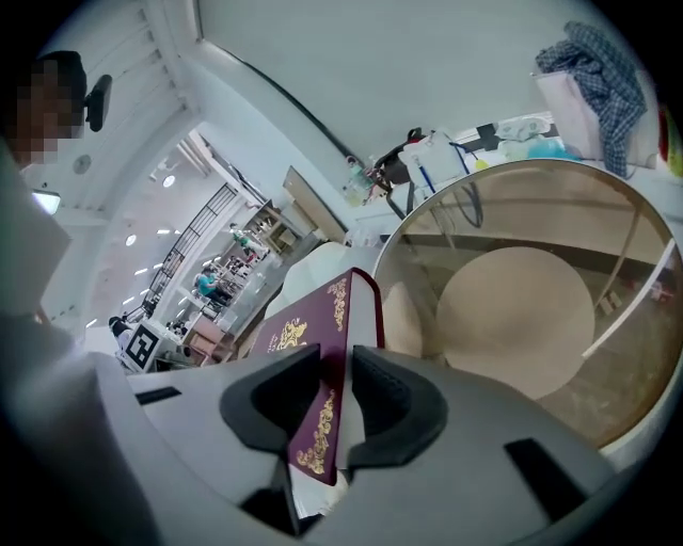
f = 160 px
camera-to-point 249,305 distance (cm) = 225
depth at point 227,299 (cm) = 419
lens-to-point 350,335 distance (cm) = 11
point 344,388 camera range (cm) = 9
